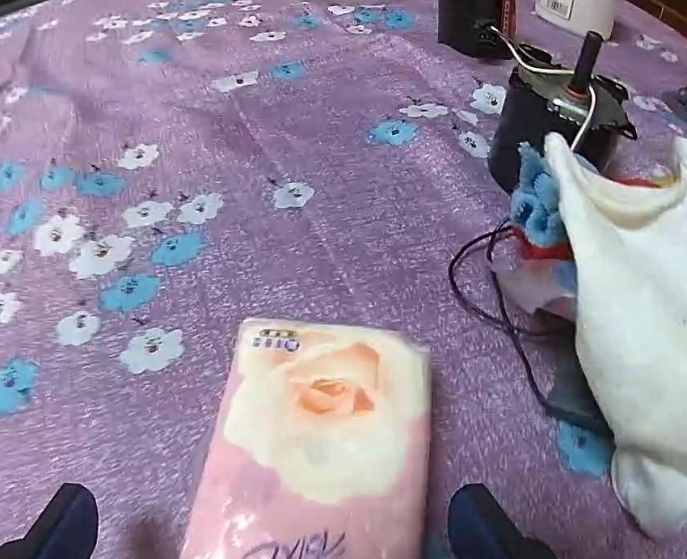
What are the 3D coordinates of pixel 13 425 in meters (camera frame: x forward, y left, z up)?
(0.134, 0.110, -0.046)

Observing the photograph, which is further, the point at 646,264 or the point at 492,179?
the point at 492,179

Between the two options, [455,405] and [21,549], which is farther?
[455,405]

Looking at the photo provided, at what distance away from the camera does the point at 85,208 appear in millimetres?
206

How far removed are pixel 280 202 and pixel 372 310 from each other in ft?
0.223

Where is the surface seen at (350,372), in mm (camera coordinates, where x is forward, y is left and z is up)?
(127, -2, -24)

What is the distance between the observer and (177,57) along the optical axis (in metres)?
0.320

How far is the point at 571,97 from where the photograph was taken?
0.191 meters

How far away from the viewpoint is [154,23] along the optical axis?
0.381 meters

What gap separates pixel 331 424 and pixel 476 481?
0.171 ft

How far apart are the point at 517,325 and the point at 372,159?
0.355 ft

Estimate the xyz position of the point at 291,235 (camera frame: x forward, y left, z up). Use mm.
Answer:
(198, 21, 18)

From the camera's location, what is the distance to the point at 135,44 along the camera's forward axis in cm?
34.8

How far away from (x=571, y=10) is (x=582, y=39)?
0.102 ft

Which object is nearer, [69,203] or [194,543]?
[194,543]

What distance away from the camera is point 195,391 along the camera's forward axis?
14.9cm

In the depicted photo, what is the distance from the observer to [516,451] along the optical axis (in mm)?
142

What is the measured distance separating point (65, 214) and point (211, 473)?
0.155 metres

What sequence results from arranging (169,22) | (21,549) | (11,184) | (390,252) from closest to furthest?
(21,549) → (390,252) → (11,184) → (169,22)

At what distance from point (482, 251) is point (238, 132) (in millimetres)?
137

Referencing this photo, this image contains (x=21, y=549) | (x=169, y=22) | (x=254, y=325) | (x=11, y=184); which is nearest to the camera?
(x=21, y=549)

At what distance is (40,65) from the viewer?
13.05 inches

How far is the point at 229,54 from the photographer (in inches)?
12.63
